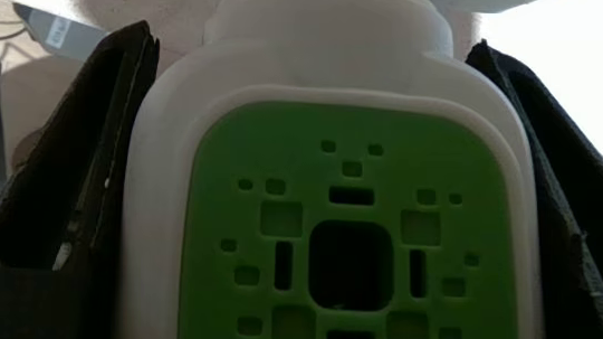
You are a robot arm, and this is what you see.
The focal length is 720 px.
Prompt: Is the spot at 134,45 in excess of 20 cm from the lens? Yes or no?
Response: No

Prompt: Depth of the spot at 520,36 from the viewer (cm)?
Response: Close to 20.2 cm.

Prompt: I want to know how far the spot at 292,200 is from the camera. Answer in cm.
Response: I'd say 7.9 cm.

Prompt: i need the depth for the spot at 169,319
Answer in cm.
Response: Somewhere near 7.7 cm.

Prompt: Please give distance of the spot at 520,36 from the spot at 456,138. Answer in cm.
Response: Straight line: 13.0 cm.

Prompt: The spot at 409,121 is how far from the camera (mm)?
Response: The camera is 83 mm from the spot at 409,121.

